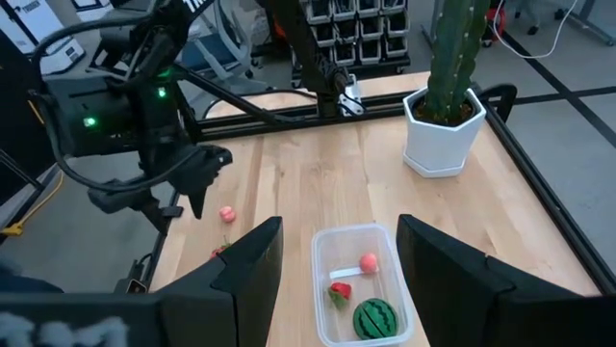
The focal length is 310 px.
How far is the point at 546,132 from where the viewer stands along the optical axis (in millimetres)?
1809

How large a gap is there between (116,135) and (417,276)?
34.9 cm

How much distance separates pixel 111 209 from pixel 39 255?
6.255ft

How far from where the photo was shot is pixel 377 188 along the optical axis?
637 millimetres

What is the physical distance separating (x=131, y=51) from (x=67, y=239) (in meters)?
1.930

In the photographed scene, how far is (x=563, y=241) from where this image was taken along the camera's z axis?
50.4cm

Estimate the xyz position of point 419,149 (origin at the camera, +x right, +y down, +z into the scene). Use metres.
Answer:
(0.210, -0.049, 0.599)

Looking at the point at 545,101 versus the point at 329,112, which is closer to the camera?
the point at 329,112

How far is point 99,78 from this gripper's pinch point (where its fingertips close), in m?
0.327

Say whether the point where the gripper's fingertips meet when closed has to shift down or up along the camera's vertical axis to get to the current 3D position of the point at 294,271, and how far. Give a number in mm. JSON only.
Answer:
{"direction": "down", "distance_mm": 147}

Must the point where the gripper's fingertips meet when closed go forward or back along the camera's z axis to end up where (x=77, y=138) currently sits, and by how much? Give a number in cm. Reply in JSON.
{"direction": "forward", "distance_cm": 19.0}

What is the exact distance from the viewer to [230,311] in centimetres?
5.7

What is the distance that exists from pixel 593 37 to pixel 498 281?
132.88 inches

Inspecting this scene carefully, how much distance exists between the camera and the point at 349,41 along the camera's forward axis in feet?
7.217

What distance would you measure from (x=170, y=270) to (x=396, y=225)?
0.425m

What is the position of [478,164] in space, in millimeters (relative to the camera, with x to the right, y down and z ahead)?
(348, -23, 640)

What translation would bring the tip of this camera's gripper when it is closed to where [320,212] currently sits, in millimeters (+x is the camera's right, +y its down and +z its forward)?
(12, 54, 507)

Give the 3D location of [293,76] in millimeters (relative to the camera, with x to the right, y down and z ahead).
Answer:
(-134, -803, 2538)

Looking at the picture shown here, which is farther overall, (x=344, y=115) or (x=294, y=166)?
(x=344, y=115)

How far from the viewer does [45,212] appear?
193.9 centimetres

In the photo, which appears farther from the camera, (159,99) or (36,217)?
(36,217)

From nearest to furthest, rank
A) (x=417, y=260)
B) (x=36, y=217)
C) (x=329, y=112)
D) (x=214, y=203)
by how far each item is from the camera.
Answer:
(x=417, y=260) < (x=214, y=203) < (x=329, y=112) < (x=36, y=217)

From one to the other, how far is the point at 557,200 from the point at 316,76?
515mm

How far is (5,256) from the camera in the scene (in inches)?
68.51

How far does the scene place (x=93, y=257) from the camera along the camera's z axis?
1642 mm

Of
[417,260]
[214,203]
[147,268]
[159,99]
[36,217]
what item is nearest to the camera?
[417,260]

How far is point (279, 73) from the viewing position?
2.645 metres
